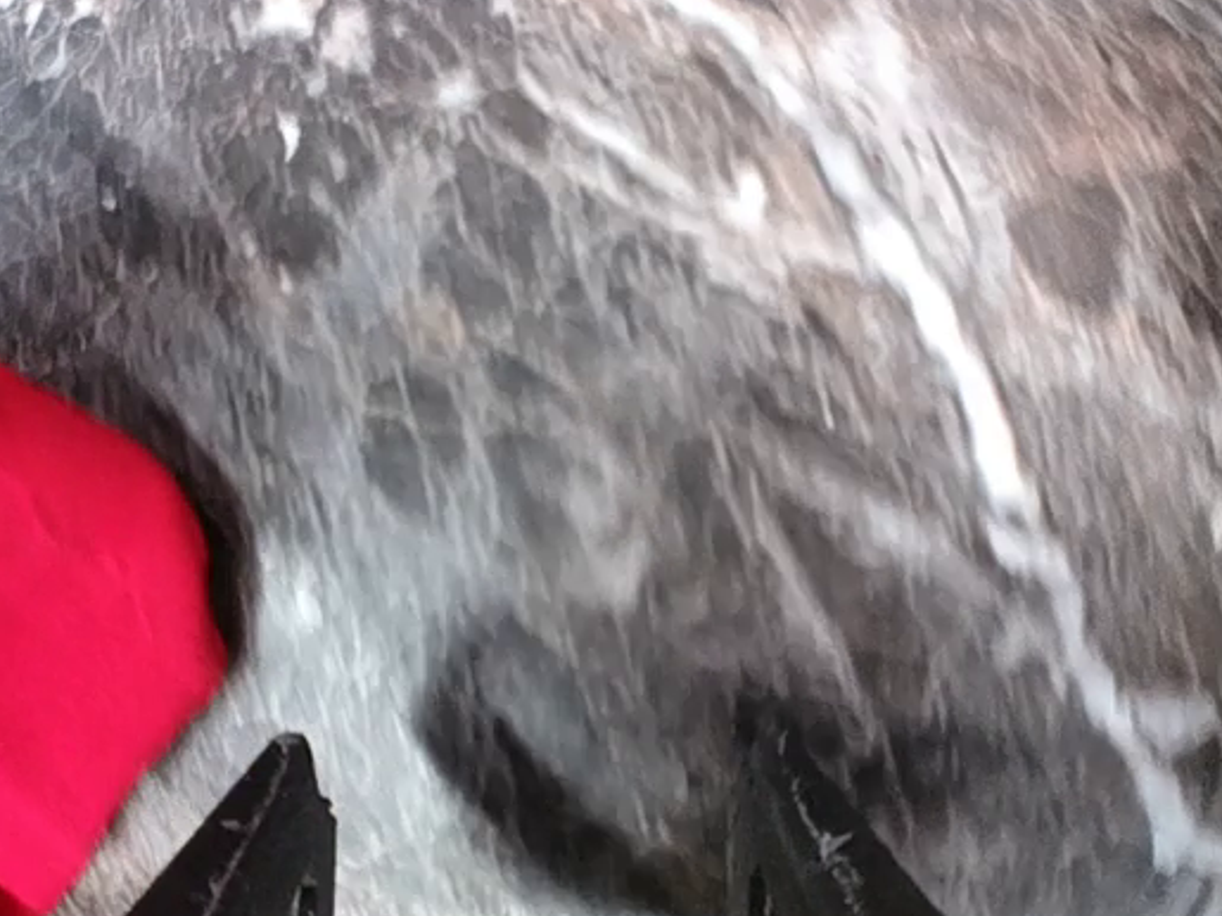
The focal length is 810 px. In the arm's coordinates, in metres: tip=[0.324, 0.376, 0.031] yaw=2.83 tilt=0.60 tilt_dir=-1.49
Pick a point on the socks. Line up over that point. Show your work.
Socks: pixel (17, 641)
Where the gripper would land: (575, 731)
Gap right in the picture ≈ -0.089 m
Gap up in the picture ≈ 0.005 m
Picture right, in the arm's axes = (cos(yaw), sin(yaw)) = (cos(2.83), sin(2.83)) = (-0.952, 0.307)
Picture up, in the arm's axes = (-sin(yaw), cos(yaw)) = (-0.307, -0.952)
Move = gap right × picture right + gap up × picture up = -0.089 × (-0.952, 0.307) + 0.005 × (-0.307, -0.952) = (0.083, -0.032) m
Target = tip + move = (0.324, 0.376) + (0.083, -0.032) = (0.407, 0.344) m
Distance to move = √(0.083² + (-0.032)²) = 0.089 m
Lined up before moving (within 0.02 m)? 0.089 ≥ 0.02, so no
